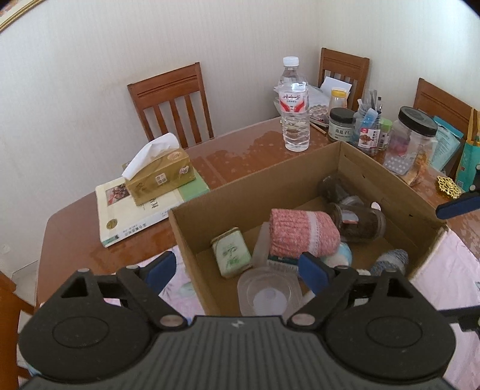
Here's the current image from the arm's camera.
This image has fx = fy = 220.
Tell me how far into the scene the cardboard box at (x=172, y=169) sits, measured from the camera. In inches, please. Just the number. 16
Could you tell me whether the cardboard box at (x=172, y=169) would fit into a gap 5in wide? Yes.
What is the depth value of the book at (x=120, y=218) in inches? Just the number. 15
